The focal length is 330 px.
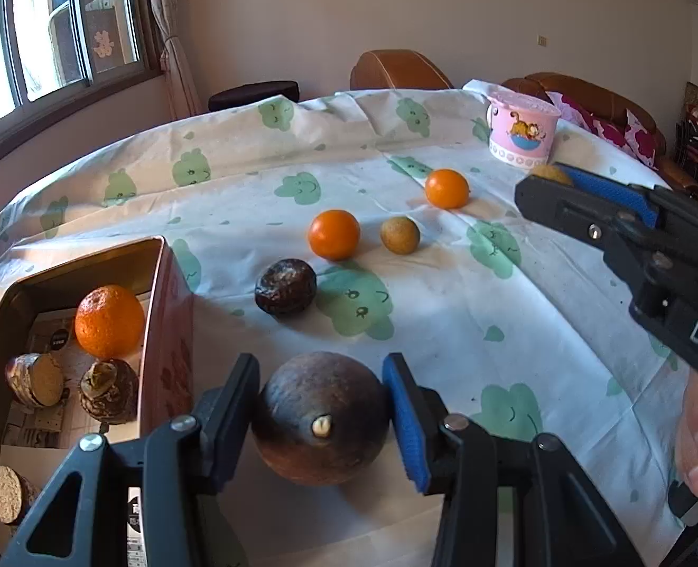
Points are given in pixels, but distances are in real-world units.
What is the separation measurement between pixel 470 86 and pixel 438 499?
587 millimetres

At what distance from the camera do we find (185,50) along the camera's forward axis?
165.3cm

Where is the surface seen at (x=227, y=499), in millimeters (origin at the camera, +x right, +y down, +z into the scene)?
(-49, 92, 108)

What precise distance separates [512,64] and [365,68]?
154.0 centimetres

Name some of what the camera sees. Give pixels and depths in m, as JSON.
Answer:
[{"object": "dark wrinkled fruit", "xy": [285, 286], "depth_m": 0.172}, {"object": "pink tin box", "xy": [165, 320], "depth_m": 0.138}, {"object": "round brown fruit", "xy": [321, 420], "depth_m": 0.085}, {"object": "tan fruit", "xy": [399, 234], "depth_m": 0.214}]

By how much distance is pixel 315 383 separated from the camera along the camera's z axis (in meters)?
0.094

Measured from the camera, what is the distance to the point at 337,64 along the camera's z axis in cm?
197.2

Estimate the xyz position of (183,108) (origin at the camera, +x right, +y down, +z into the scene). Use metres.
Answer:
(-1.114, -1.210, 1.764)

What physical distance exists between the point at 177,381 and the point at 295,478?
3.07 inches

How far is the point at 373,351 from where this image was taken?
0.167 metres

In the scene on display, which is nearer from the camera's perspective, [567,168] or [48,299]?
[567,168]

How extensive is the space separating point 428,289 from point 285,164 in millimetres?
232

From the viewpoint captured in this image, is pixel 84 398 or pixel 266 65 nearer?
pixel 84 398

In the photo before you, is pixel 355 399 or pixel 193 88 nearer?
pixel 355 399

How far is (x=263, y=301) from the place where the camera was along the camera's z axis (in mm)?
174

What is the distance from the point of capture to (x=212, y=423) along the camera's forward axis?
0.074 meters

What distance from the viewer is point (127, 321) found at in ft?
0.486

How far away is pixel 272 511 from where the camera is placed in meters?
0.106
